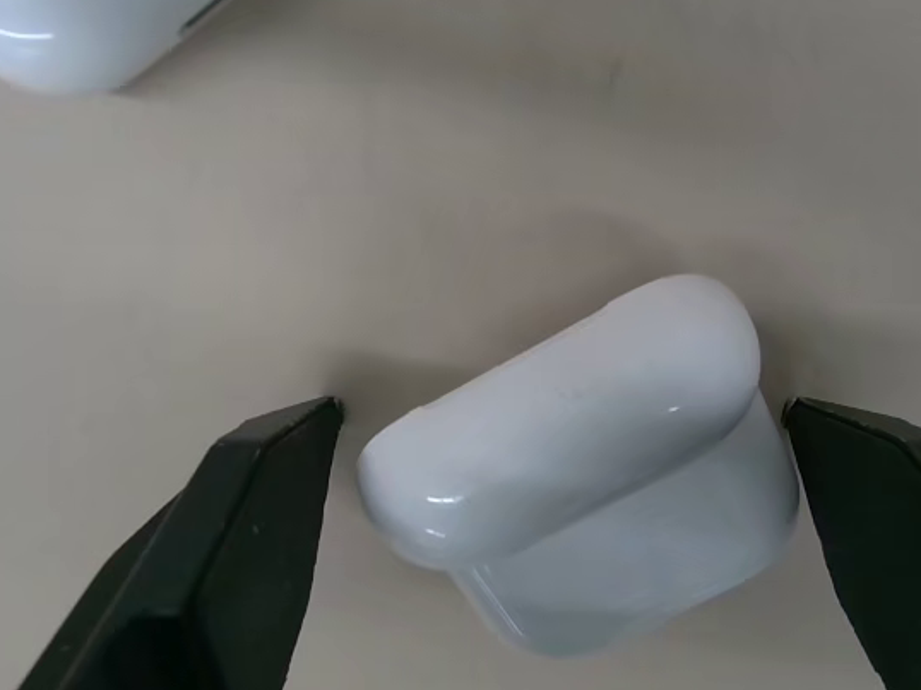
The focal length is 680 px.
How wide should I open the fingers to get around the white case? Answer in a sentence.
It measures about 4.7 cm.
